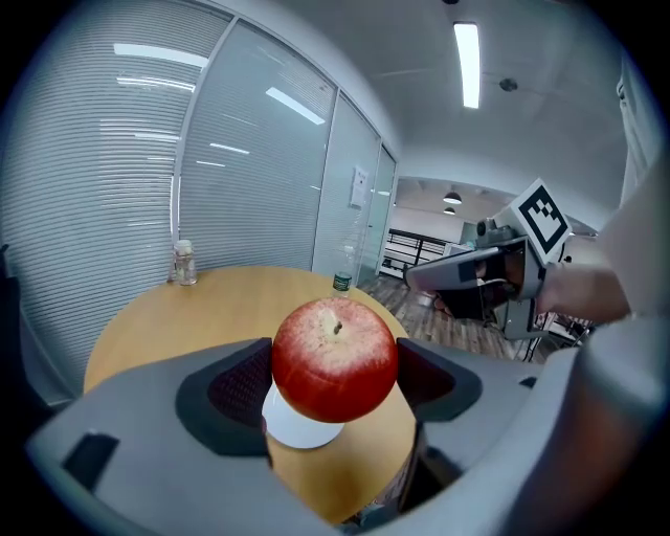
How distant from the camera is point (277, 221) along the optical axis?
1064mm

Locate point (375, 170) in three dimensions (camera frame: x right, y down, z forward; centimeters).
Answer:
(59.0, -143.0, 209.2)

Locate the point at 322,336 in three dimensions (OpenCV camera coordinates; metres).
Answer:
(-0.006, 0.032, 0.067)

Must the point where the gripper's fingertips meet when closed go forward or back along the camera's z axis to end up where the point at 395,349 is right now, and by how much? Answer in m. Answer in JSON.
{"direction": "back", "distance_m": 0.038}

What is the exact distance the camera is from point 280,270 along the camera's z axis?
843 millimetres

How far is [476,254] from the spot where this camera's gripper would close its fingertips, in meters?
0.156

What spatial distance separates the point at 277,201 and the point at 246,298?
29.67 inches

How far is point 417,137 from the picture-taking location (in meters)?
2.472

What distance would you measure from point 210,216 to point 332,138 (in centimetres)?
123.9

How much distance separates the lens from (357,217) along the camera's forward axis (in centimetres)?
201.6

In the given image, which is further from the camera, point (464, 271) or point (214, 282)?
point (214, 282)

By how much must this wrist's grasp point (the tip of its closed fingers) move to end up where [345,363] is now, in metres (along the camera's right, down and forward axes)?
(-0.004, -0.013, -0.051)

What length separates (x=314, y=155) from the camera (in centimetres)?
114.0

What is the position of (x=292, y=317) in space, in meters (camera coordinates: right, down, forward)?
(-0.022, 0.027, 0.078)

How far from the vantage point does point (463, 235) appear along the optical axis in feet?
13.989

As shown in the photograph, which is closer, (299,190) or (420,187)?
(299,190)

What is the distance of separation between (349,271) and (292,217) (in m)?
0.812

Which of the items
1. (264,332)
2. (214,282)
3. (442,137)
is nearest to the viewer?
(264,332)

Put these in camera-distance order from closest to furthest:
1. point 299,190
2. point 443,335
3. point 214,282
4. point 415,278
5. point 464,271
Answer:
point 464,271, point 415,278, point 214,282, point 299,190, point 443,335

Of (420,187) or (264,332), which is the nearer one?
(264,332)

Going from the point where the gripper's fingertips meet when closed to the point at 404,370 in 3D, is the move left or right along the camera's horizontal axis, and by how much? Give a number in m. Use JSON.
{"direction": "right", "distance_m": 0.028}

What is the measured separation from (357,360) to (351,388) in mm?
12

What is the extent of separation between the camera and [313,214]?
134.3 centimetres

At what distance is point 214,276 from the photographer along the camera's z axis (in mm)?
632

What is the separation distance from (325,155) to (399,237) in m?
3.081

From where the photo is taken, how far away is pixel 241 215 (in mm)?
834

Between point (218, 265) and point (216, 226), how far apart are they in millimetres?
223
